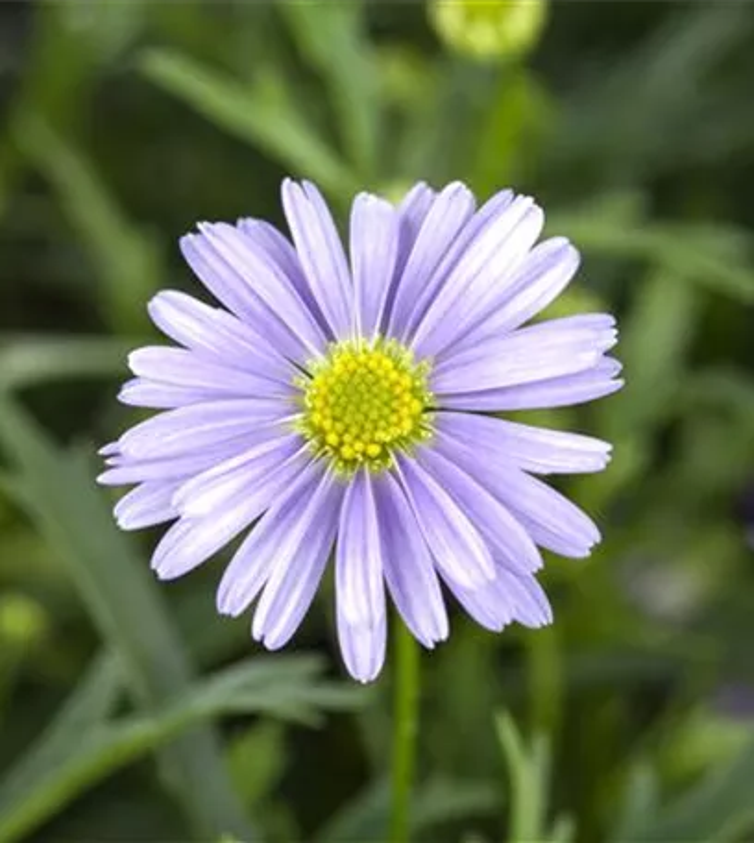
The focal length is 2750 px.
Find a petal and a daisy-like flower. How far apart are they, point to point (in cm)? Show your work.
Petal: pixel (361, 581), depth ~ 15.4 cm
Daisy-like flower: pixel (366, 415), depth ~ 16.3 cm
Gap across the image ~ 0.9 cm
Depth gap = 16.3 - 15.4 = 0.9 cm
Distance = sqrt(gap across the image**2 + depth gap**2) = sqrt(0.9**2 + 0.9**2) = 1.3 cm
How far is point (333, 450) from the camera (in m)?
0.163
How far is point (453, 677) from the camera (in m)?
0.237
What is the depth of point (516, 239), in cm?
15.8
